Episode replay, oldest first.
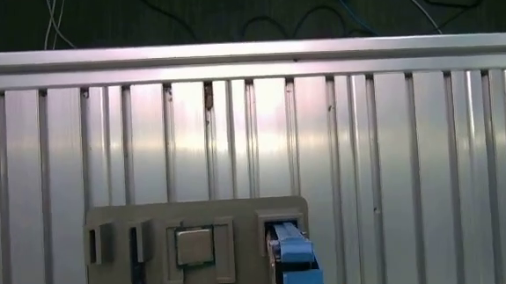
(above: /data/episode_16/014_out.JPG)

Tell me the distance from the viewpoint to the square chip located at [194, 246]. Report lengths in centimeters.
31.7 cm.
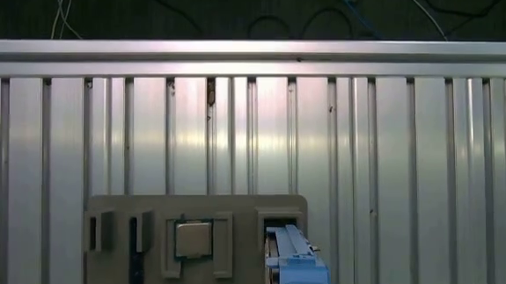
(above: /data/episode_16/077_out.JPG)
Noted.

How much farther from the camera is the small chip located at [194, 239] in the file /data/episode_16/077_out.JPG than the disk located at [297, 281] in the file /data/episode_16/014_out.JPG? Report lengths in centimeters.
14.3 cm.
